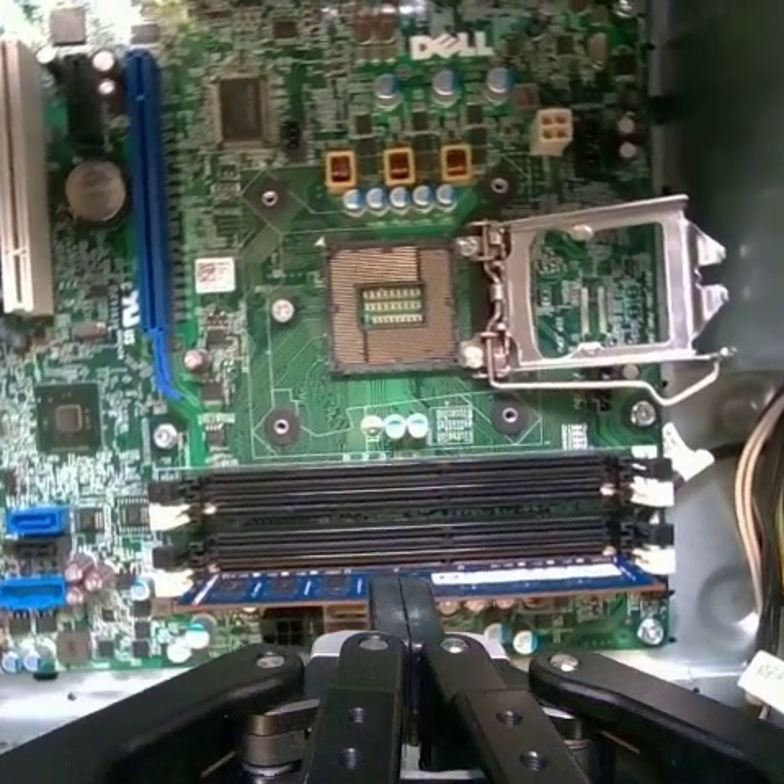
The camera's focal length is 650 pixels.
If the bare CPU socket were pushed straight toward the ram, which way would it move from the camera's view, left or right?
Right

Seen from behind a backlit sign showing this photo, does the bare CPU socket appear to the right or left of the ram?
Right

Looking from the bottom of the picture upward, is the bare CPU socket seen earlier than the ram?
No

